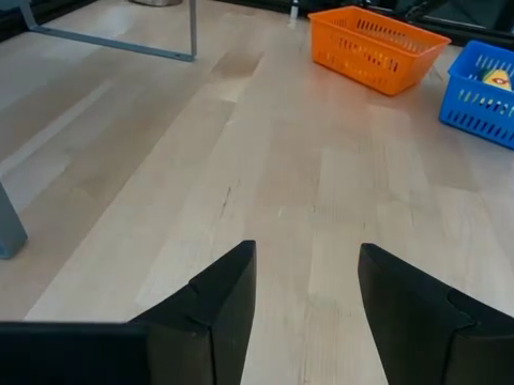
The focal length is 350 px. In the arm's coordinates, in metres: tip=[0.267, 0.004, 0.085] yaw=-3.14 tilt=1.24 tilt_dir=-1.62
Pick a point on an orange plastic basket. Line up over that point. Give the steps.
Orange plastic basket: at (378, 49)
Going straight down, the gripper lands at: (266, 380)
Offset right in the image ≈ 0.115 m
Offset up in the image ≈ 0.346 m
Image right, in the arm's axes = (cos(yaw), sin(yaw)) = (cos(-3.14), sin(-3.14)) = (-1.000, -0.002)
Image up, in the arm's axes = (-sin(yaw), cos(yaw)) = (0.002, -1.000)
Move = offset right × image right + offset up × image up = 0.115 × (-1.000, -0.002) + 0.346 × (0.002, -1.000) = (-0.114, -0.346) m
Target = tip + move = (0.267, 0.004) + (-0.114, -0.346) = (0.153, -0.342) m
Distance to move = √((-0.114)² + (-0.346)²) = 0.364 m
Lined up already (within 0.02 m)? 0.364 ≥ 0.02, so no
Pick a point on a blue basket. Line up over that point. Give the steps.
Blue basket: at (507, 117)
Going straight down, the gripper lands at: (266, 380)
Offset right in the image ≈ 0.226 m
Offset up in the image ≈ 0.240 m
Image right, in the arm's axes = (cos(yaw), sin(yaw)) = (cos(-3.14), sin(-3.14)) = (-1.000, -0.002)
Image up, in the arm's axes = (-sin(yaw), cos(yaw)) = (0.002, -1.000)
Move = offset right × image right + offset up × image up = 0.226 × (-1.000, -0.002) + 0.240 × (0.002, -1.000) = (-0.226, -0.240) m
Target = tip + move = (0.267, 0.004) + (-0.226, -0.240) = (0.041, -0.236) m
Distance to move = √((-0.226)² + (-0.240)²) = 0.330 m
Lined up already (within 0.02 m)? 0.330 ≥ 0.02, so no
